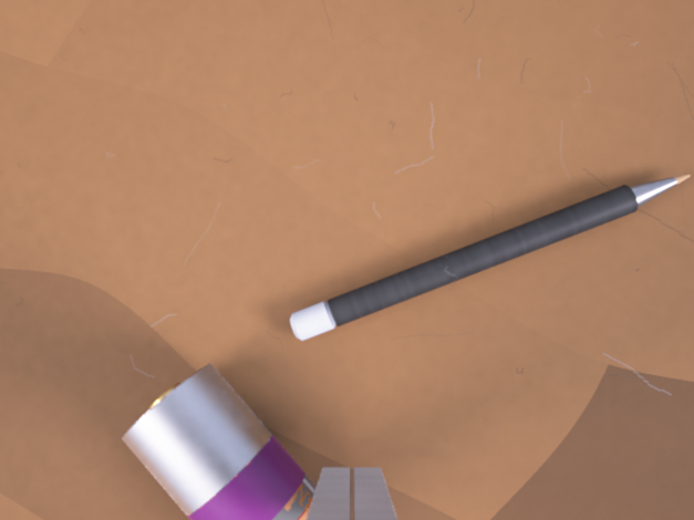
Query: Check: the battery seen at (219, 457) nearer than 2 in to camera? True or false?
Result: false
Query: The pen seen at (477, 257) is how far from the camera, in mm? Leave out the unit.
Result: 137
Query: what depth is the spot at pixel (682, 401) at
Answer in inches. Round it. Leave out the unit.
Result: 6
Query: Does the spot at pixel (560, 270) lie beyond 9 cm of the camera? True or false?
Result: true
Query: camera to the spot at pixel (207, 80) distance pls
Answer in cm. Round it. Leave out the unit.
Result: 15
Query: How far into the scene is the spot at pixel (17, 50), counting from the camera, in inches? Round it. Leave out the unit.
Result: 6
